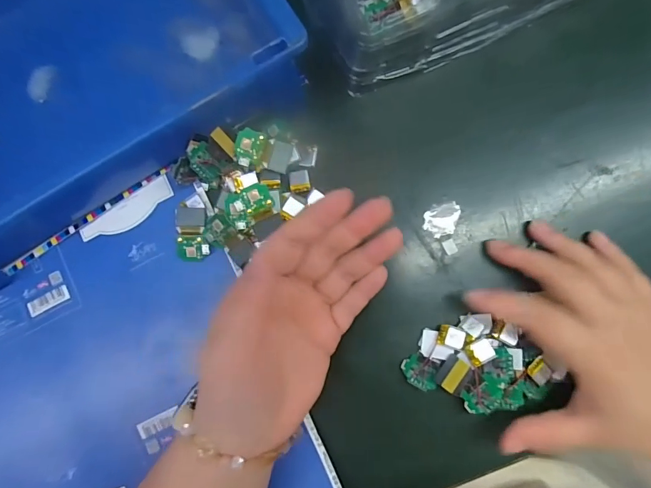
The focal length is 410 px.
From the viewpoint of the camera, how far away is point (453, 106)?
0.309 meters

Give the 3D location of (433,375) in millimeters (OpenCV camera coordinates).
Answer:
(72, 88, 278)

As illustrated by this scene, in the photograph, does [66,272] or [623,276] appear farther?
[66,272]

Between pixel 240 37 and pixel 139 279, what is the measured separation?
19.2 centimetres

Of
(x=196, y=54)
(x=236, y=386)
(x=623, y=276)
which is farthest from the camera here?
(x=196, y=54)

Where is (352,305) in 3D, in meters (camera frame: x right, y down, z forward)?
(0.017, 0.038, 0.257)

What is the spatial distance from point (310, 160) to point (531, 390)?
0.708ft

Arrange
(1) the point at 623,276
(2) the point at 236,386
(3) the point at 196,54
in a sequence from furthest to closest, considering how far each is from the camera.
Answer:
(3) the point at 196,54
(1) the point at 623,276
(2) the point at 236,386

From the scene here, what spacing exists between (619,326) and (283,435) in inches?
7.96

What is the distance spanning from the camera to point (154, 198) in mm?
306

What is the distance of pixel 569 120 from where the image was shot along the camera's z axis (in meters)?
0.304

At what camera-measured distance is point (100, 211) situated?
307mm

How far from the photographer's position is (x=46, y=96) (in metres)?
0.316

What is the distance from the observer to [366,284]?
0.253m

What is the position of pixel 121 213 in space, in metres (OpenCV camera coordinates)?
(-0.152, -0.023, 0.308)

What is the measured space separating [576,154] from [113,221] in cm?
34.2

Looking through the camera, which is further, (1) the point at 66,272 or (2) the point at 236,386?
(1) the point at 66,272

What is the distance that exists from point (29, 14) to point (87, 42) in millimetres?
55

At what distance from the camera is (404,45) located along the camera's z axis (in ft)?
0.876

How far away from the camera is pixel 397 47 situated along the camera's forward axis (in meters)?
0.266

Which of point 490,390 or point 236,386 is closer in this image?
point 236,386

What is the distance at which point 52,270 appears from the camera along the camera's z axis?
1.006ft

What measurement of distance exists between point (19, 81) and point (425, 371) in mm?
367
